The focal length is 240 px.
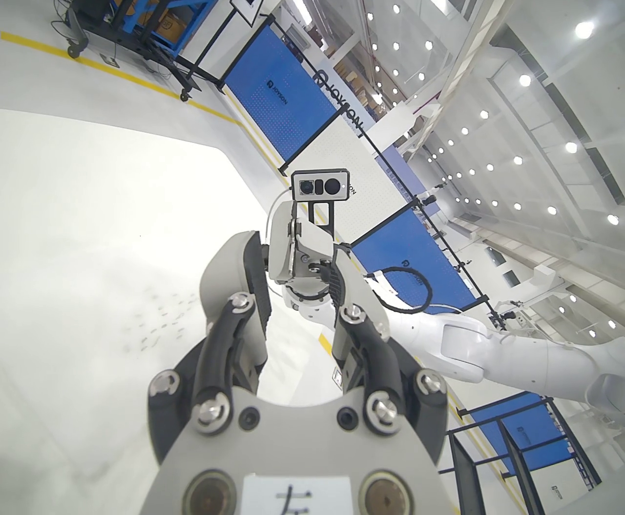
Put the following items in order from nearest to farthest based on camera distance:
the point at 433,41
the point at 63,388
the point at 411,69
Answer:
the point at 63,388
the point at 433,41
the point at 411,69

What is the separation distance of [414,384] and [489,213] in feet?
24.541

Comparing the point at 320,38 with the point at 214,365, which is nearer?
the point at 214,365

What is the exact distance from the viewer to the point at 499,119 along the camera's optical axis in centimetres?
397.4

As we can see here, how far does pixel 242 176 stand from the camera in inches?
91.37

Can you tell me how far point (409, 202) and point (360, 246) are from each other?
84.3 centimetres

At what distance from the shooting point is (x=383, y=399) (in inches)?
2.45

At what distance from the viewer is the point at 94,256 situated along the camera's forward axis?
27.5 cm

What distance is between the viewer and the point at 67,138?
0.320 metres

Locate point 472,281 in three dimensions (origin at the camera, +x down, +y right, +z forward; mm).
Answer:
(297, 2173, 2935)

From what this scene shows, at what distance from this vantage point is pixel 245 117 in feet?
10.517

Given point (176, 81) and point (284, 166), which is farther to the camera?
point (284, 166)

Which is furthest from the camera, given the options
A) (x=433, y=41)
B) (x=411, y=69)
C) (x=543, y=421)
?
(x=411, y=69)

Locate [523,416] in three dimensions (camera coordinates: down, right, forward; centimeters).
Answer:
(217.1, 300.8, 290.2)

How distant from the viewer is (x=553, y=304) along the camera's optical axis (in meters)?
4.319

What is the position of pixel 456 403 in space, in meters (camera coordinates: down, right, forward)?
(2.246, 2.355, 3.448)

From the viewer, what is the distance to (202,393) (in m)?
0.063

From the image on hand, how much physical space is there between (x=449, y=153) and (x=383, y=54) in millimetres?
2832

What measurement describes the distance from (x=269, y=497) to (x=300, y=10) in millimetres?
5770

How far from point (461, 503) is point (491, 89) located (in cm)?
543.8

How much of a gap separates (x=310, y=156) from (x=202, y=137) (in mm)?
1447

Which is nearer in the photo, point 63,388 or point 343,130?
point 63,388

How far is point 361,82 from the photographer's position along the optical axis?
17.841 feet
